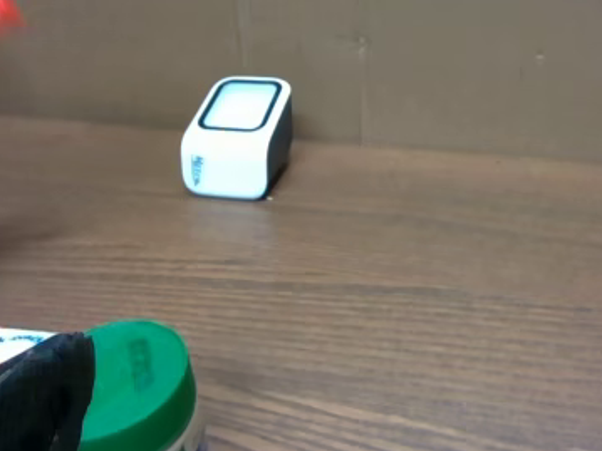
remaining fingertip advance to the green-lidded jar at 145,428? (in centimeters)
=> That'd be 7.6cm.
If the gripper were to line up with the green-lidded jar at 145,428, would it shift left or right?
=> Left, I think.
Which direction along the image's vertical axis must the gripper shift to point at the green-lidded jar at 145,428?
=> It's down.
